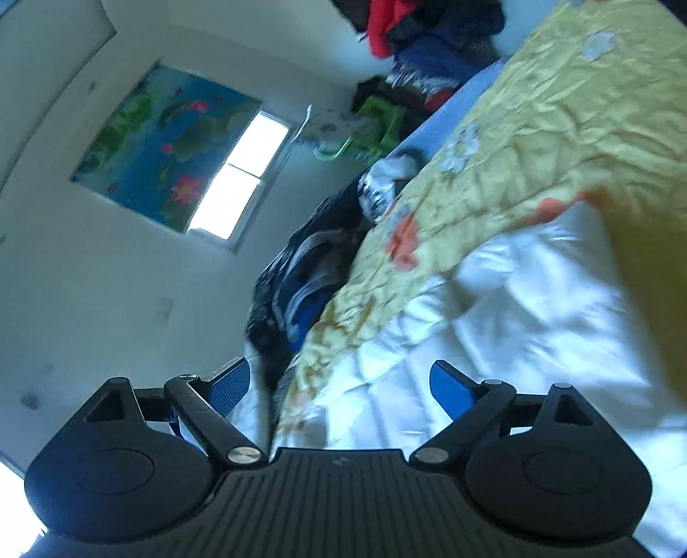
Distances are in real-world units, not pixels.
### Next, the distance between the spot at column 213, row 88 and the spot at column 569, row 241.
A straight line from the spot at column 213, row 88 to the spot at column 569, row 241 would be 282.2 centimeters long.

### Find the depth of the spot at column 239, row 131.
The spot at column 239, row 131 is at a depth of 220.8 centimeters.

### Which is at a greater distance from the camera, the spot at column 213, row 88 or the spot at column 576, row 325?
As for the spot at column 213, row 88 and the spot at column 576, row 325, the farther away is the spot at column 213, row 88.

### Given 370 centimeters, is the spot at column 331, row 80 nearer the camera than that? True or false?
True

